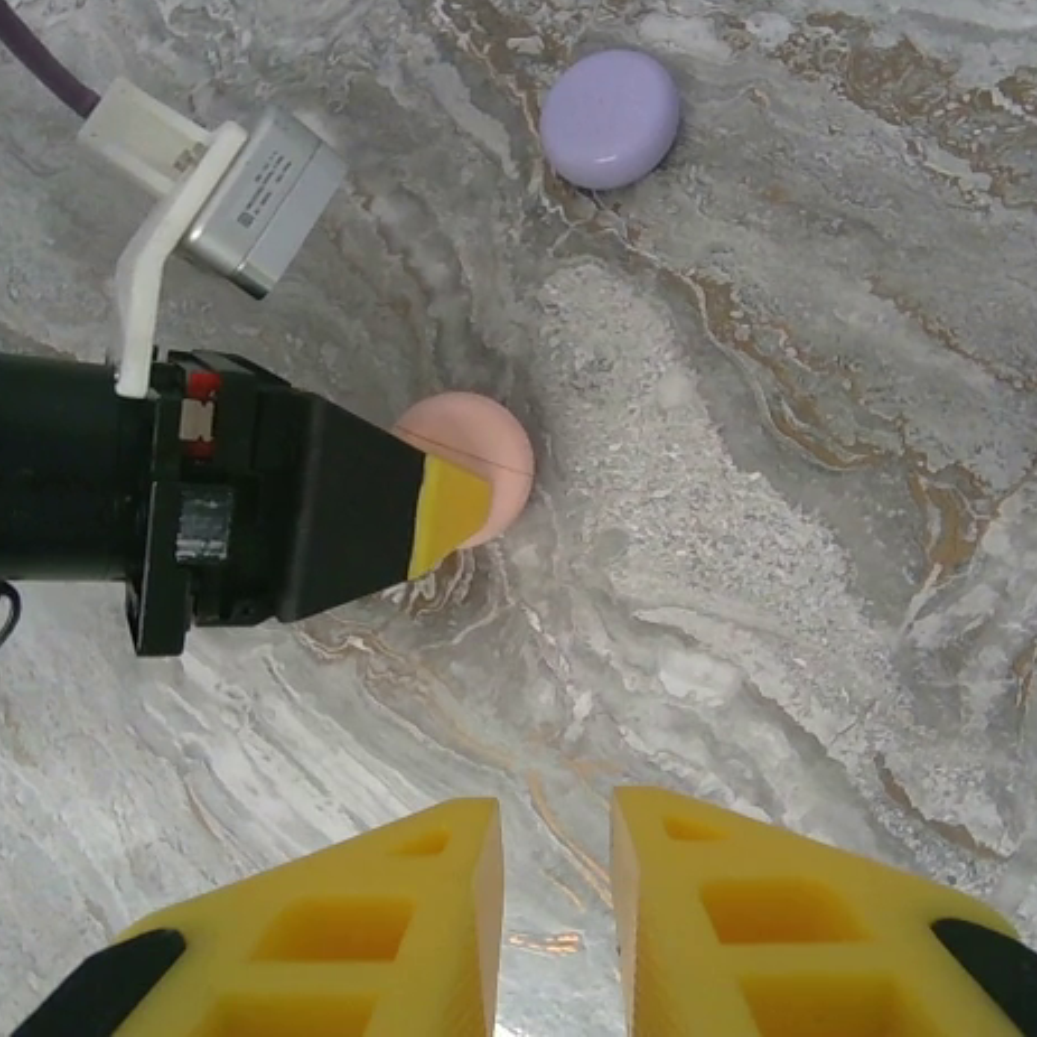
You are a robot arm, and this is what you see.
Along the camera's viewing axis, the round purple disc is 297 millimetres out.
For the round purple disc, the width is 48 millimetres.
